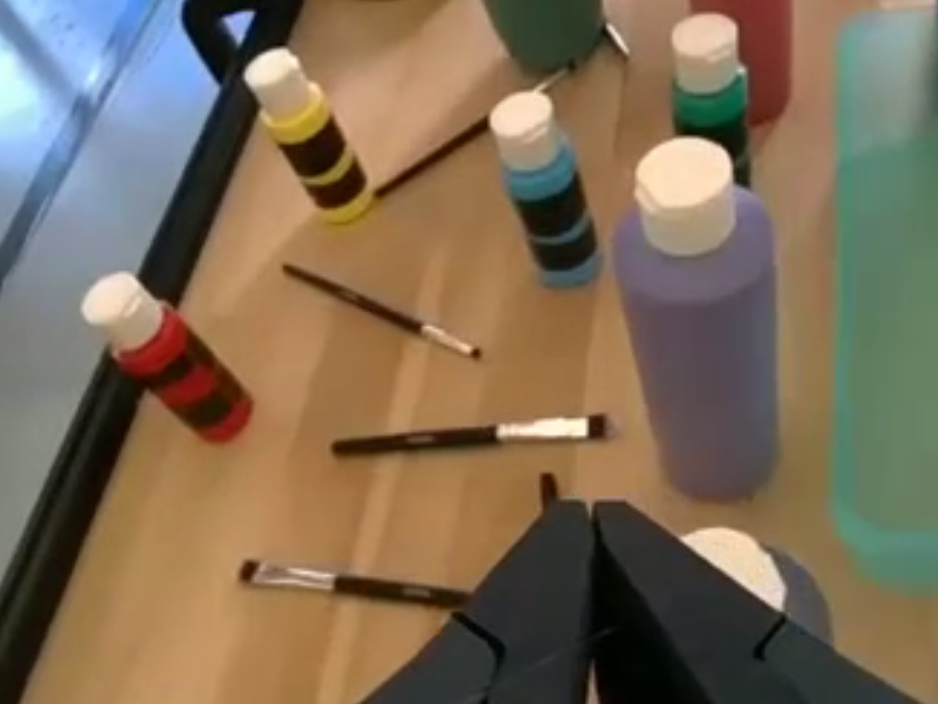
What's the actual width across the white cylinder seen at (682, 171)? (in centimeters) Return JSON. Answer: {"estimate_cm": 2.7}
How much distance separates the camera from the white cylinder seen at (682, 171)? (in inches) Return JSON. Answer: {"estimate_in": 10.3}
